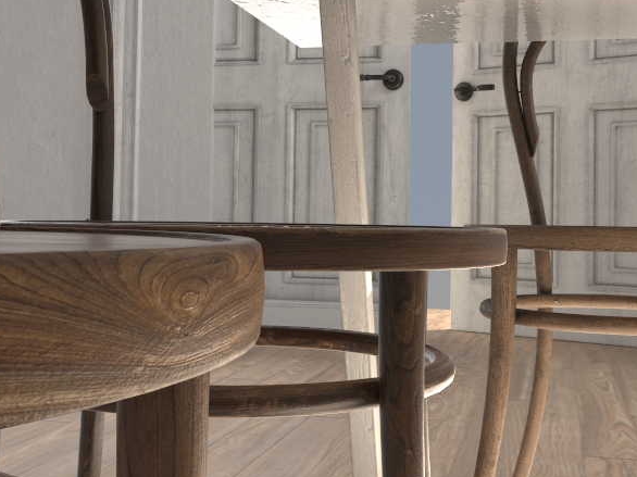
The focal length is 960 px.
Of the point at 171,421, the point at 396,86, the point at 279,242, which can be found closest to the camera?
the point at 171,421

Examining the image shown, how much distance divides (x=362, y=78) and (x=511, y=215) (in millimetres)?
835

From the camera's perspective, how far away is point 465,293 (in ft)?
13.0

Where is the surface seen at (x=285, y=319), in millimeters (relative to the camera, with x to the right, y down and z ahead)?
(-127, 310, 3714)

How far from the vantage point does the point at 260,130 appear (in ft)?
12.4

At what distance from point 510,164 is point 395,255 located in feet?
10.8

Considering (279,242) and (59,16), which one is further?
(59,16)

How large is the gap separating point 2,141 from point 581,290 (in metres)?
2.42

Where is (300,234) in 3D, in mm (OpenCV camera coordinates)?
(-12, -3, 640)

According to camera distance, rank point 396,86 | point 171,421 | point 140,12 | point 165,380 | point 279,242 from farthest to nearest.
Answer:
point 140,12 > point 396,86 > point 279,242 > point 171,421 > point 165,380

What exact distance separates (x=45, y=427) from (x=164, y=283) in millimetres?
2001

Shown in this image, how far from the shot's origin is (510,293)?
1264 millimetres

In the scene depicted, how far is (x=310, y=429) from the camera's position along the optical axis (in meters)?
2.11

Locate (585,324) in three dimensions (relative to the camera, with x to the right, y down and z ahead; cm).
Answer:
(33, 11, 121)

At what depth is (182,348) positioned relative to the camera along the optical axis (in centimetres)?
21

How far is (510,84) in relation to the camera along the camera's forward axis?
160cm

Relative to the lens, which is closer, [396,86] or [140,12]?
[396,86]

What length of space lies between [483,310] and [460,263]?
680 millimetres

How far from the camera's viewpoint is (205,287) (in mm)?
217

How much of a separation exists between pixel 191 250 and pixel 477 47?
3.86 m

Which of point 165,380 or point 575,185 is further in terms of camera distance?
point 575,185

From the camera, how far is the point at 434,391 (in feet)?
2.50

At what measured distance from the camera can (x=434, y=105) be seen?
44.7 metres
